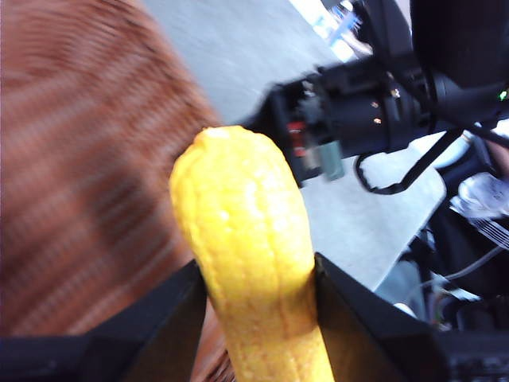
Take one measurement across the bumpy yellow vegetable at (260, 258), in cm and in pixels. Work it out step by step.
Physical size ≈ 3.0 cm
Edges: (204, 280), (310, 240)
Size in pixels = √((310 - 204)² + (280 - 240)²) = 113 px
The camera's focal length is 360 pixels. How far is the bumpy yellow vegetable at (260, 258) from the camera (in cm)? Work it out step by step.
Depth = focal length · physical size / size in pixels = 360 · 3.0 / 113 = 9.6 cm
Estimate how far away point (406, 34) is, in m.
0.240
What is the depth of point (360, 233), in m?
0.580
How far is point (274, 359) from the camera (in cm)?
9.6
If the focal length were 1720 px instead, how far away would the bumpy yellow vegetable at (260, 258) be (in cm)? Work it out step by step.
Depth = focal length · physical size / size in pixels = 1720 · 3.0 / 113 = 45.7 cm
